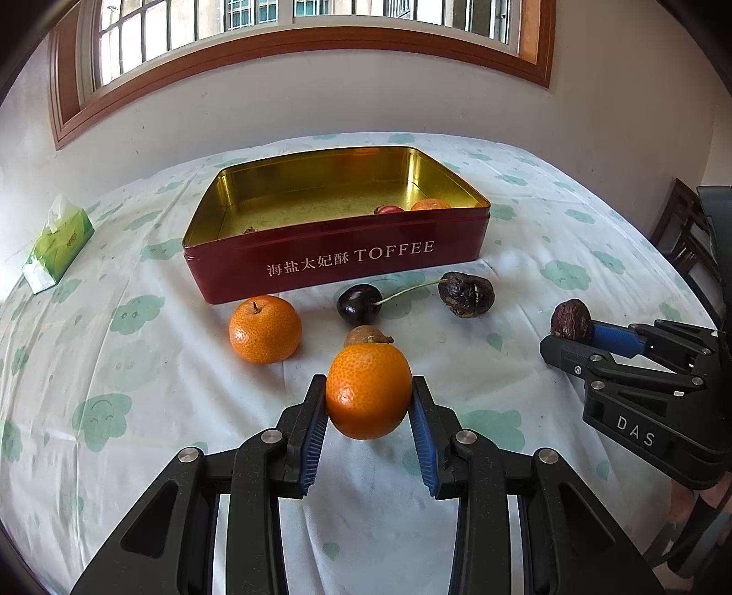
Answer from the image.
For the dark cherry at (357, 308), the width is 2.7 cm.
Along the camera's viewing axis, the dark cherry at (357, 308) is 16.4 cm out.
The camera is separated from the small brown fruit at (570, 319) by 14.2 cm.
